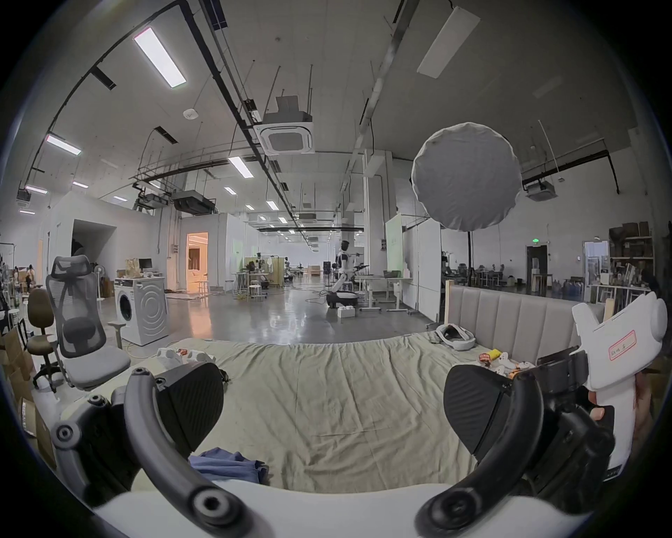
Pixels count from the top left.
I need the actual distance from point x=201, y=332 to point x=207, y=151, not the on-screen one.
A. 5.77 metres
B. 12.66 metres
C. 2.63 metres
A. 5.77 metres

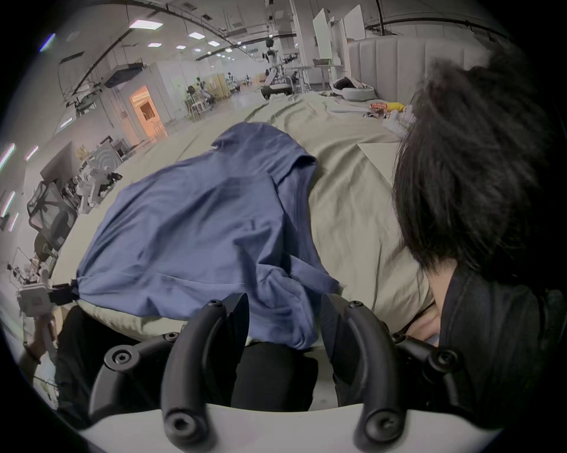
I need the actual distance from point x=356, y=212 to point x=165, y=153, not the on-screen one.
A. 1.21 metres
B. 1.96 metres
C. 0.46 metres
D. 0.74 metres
D. 0.74 metres

